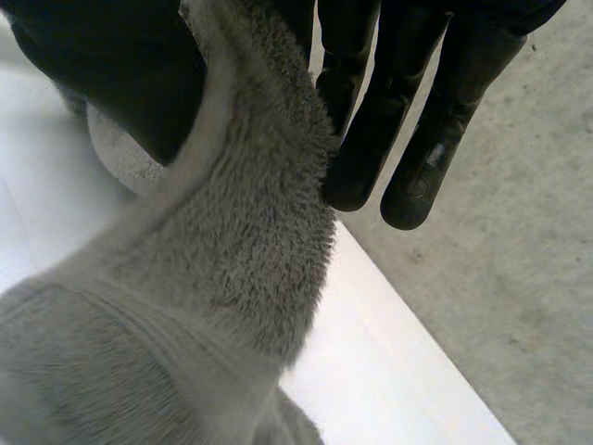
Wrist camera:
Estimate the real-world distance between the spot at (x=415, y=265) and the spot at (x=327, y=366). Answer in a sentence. It comes to 0.291 meters.
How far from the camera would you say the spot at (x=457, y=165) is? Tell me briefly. Somewhere near 0.617 meters.
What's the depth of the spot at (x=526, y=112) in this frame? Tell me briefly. Around 0.555 meters.
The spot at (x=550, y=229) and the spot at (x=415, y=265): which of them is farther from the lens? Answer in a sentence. I think the spot at (x=415, y=265).
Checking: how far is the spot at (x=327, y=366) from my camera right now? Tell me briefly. Depth: 0.470 meters.
